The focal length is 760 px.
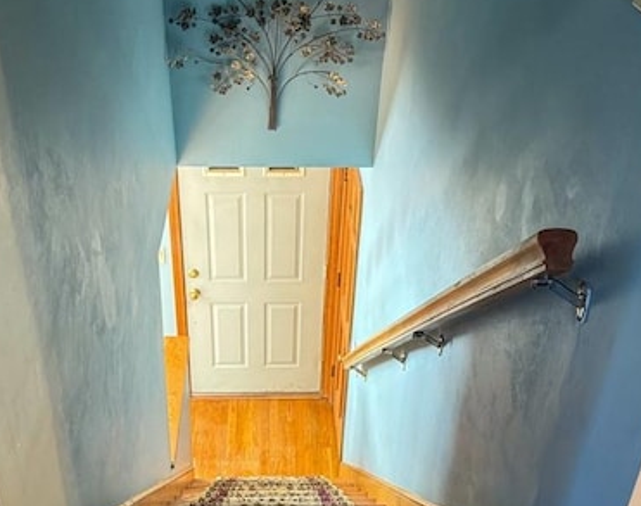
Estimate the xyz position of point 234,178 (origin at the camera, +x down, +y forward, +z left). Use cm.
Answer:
(-45, 468, 53)

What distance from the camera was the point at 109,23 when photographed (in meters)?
2.12

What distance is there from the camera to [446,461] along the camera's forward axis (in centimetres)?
219

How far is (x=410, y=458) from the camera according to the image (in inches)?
106

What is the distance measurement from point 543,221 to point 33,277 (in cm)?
94

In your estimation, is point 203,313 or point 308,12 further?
point 203,313

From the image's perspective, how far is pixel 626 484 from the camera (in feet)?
3.58

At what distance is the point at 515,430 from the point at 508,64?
0.79 m

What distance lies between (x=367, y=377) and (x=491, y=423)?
1.98 m

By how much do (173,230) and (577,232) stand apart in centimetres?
375

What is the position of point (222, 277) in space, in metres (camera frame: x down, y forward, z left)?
(0.16, 5.05, 0.66)

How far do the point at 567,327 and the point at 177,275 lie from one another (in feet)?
12.7

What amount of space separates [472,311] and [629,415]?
843mm

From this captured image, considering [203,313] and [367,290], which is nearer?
[367,290]

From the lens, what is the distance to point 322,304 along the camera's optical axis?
527 cm

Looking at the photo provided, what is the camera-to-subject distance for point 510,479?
5.32 feet

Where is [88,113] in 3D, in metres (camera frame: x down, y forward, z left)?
(-0.34, 1.84, 0.56)

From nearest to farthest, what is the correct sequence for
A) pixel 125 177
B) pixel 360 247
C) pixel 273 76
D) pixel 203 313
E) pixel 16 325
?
pixel 16 325
pixel 125 177
pixel 273 76
pixel 360 247
pixel 203 313

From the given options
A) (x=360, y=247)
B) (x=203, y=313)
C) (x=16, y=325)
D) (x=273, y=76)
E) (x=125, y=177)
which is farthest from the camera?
(x=203, y=313)

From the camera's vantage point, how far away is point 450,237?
2261 millimetres

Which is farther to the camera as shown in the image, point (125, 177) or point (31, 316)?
point (125, 177)

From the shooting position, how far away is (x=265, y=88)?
3583 mm

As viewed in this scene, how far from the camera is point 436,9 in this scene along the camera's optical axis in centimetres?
249
